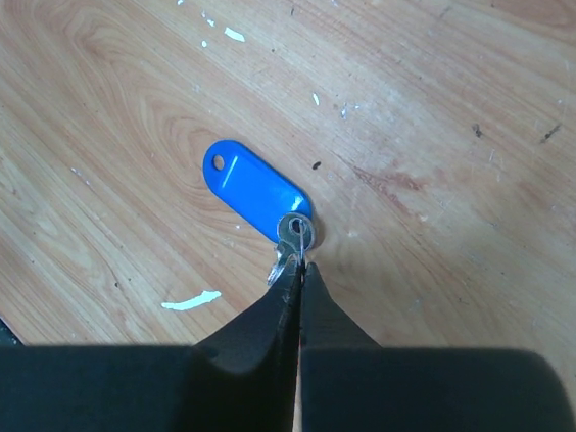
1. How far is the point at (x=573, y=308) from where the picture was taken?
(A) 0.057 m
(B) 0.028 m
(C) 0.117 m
C
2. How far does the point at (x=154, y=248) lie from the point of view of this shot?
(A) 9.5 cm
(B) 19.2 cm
B
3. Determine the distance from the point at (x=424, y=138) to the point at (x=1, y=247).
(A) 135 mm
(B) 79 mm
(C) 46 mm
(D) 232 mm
D
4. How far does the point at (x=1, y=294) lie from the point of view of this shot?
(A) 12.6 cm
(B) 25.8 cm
B
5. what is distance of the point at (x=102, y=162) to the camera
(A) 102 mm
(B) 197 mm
B
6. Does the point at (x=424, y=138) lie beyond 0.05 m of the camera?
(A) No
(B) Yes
B
